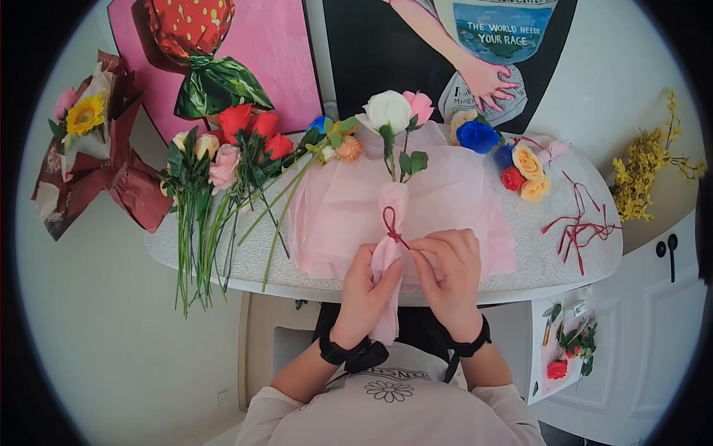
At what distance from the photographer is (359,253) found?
29.0 centimetres

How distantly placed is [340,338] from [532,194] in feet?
1.379

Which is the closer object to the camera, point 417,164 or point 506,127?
point 417,164

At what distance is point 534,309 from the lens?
22.69 inches

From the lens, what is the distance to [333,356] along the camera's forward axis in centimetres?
26.7

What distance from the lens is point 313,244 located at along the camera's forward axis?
0.331m

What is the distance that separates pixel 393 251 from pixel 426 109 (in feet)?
0.682

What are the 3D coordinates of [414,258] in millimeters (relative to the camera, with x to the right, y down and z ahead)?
(60, 37, 267)

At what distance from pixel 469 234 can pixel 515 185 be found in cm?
22.1

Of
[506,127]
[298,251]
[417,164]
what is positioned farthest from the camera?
[506,127]

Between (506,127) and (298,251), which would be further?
(506,127)

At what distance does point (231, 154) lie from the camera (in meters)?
0.366

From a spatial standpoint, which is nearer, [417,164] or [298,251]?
[417,164]

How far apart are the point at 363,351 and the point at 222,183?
37.6 cm

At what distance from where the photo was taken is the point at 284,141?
0.396 metres

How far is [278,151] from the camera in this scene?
39.2cm

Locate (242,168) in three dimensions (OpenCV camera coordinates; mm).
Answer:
(-229, -110, 372)

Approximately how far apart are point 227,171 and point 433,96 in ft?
1.426

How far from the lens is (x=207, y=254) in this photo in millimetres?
348

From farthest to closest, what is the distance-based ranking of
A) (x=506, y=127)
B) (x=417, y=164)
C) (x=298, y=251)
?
(x=506, y=127) > (x=298, y=251) > (x=417, y=164)

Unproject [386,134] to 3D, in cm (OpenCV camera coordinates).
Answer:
(2.8, -12.3, 28.6)

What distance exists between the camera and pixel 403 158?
11.57 inches

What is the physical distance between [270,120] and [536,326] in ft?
3.106
